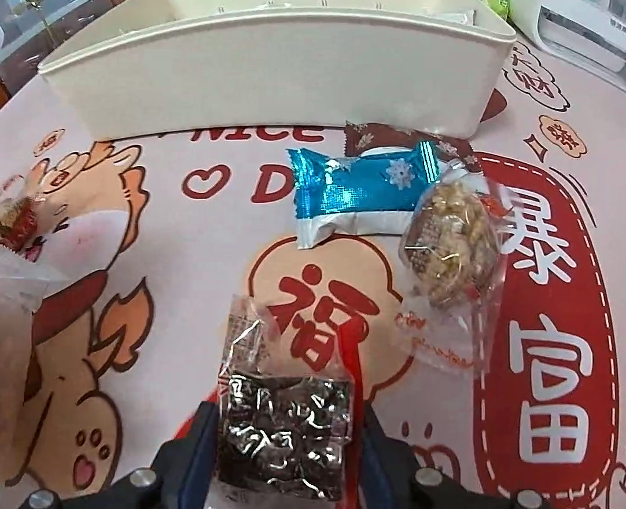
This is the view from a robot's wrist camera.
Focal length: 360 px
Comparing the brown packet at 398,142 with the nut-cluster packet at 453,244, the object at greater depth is the brown packet.
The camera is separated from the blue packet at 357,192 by 16 centimeters.
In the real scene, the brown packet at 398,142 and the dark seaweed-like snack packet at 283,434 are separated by 16 centimeters, point to point.
